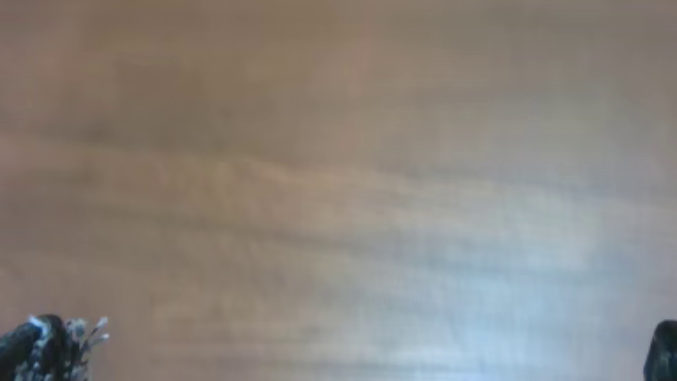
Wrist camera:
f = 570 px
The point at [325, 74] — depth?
It's 658 millimeters away.
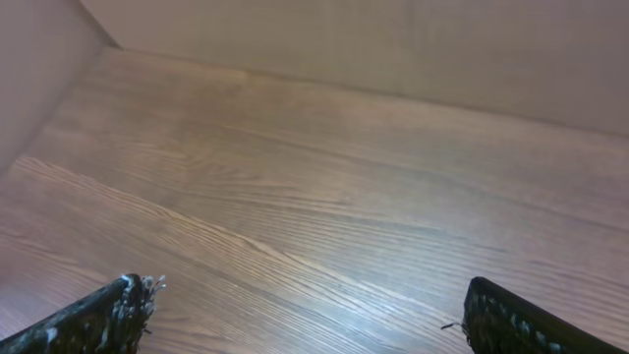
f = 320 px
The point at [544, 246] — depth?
It's 488 millimeters away.
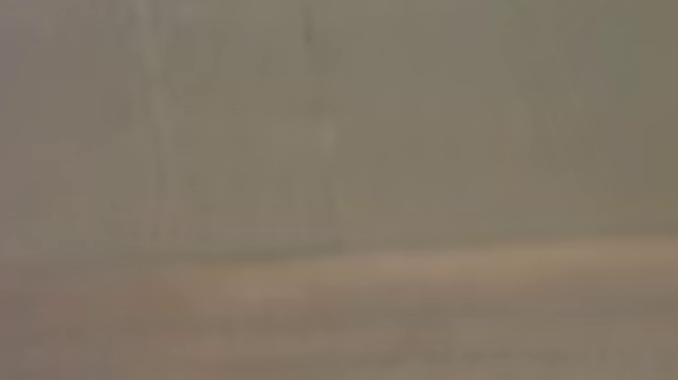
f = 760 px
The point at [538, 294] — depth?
It's 549 millimeters away.
